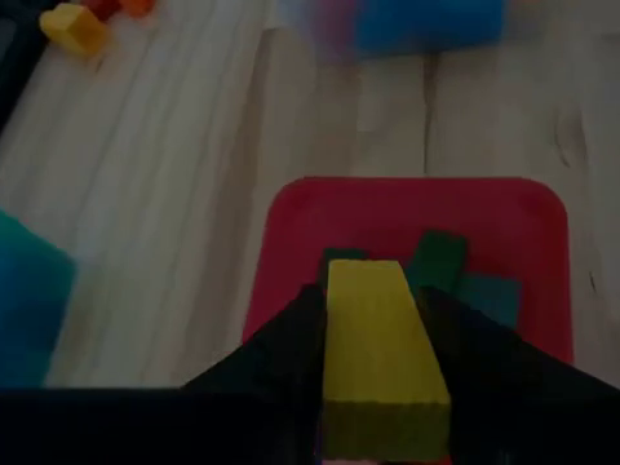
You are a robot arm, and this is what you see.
(1) What's the range from the camera to pixel (x=80, y=155)? I need it in cm.
Solution: approximately 37.0 centimetres
(2) What's the range from the camera to pixel (x=590, y=299)? I need it in cm.
Solution: approximately 19.9 centimetres
(3) What's the range from the camera to pixel (x=62, y=185)? I need it in cm.
Solution: approximately 36.1 centimetres
